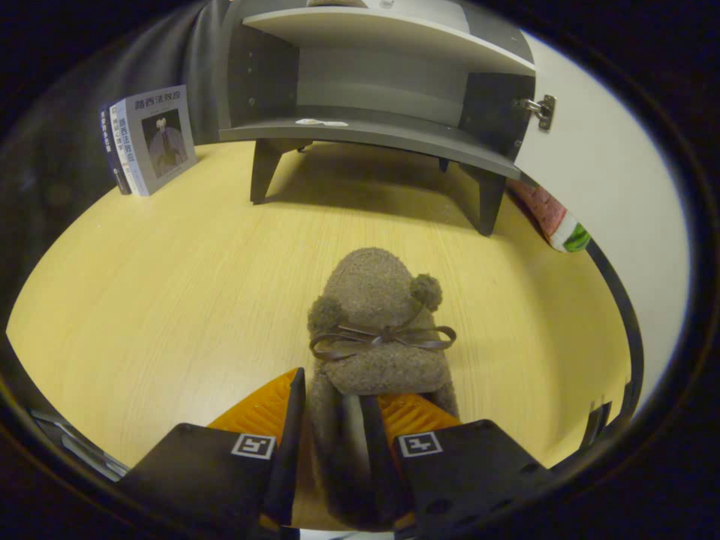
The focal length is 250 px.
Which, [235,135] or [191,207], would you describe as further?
[191,207]

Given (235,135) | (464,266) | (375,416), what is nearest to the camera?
(375,416)

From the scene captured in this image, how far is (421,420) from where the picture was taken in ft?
0.28

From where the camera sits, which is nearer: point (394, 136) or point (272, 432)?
point (272, 432)

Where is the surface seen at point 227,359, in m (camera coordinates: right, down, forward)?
(-0.111, 0.087, 0.175)

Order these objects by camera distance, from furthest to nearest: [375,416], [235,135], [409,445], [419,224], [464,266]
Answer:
[419,224] > [464,266] > [235,135] > [375,416] > [409,445]

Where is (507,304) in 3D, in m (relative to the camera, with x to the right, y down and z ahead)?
(0.177, 0.045, 0.254)

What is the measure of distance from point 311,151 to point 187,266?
389 mm

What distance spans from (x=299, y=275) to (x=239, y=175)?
292 mm

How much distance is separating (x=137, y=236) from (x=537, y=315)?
56.8 cm

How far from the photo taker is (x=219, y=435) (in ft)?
0.19

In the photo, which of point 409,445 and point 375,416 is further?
point 375,416

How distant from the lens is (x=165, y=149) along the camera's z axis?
0.31 m

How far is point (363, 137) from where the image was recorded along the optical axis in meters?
0.22

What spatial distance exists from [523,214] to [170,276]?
2.024ft

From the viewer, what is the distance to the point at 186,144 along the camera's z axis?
1.188 feet

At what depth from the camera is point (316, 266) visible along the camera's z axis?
0.26 meters

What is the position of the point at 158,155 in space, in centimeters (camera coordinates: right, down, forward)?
(-37.4, -26.1, 29.7)

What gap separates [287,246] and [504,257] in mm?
297

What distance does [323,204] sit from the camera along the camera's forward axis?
33.4cm

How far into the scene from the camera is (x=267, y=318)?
0.683 ft

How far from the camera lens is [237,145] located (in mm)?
505
